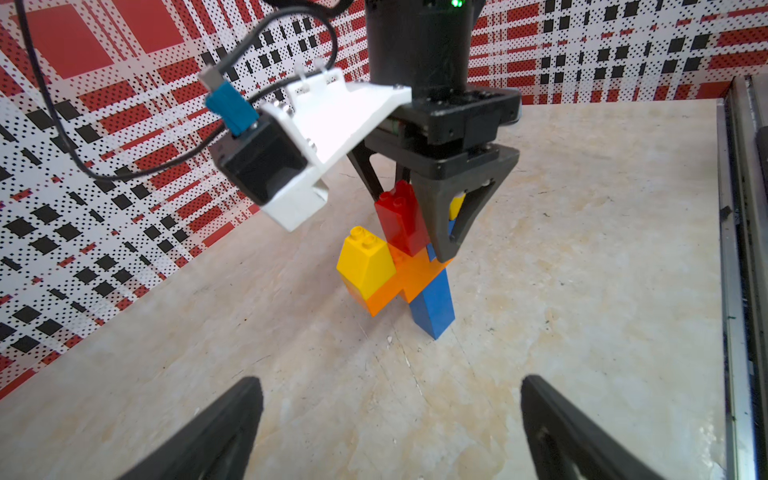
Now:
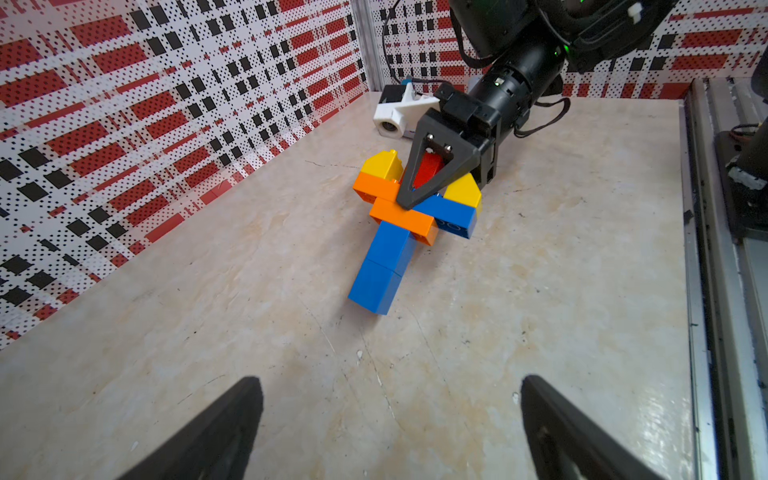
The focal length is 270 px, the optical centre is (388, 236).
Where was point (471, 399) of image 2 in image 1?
[494, 380]
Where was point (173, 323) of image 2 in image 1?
[226, 312]
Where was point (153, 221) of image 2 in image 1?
[209, 228]
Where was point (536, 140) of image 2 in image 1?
[562, 145]
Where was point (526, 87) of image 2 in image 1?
moved
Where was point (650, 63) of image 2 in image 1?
[683, 65]
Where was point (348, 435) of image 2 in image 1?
[379, 408]
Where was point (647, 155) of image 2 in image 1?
[681, 154]
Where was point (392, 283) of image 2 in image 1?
hidden
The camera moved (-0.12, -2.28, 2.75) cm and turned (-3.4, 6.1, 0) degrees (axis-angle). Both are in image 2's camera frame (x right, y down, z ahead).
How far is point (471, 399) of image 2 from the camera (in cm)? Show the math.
Match in image 1: (494, 380)
Lens distortion: small, but non-square pixels can throw off triangulation
Estimated depth ≈ 22.4 cm
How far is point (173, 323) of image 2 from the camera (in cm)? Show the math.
Match in image 1: (226, 312)
Lens distortion: small
Without the rotation = (226, 312) rotated by (3.4, -6.1, 0) degrees = (187, 300)
Shift in y = 300 − 323 = -23 px
Pixels from centre = 300 − 236 = 64 px
Depth = (focal length × move down − pixels from centre × move ahead) ÷ shift = (270 × (-2.28) − 64 × 2.75) ÷ (-23) = (-615.6 − 176) ÷ (-23) = -791.6 ÷ (-23) = 34.4 cm
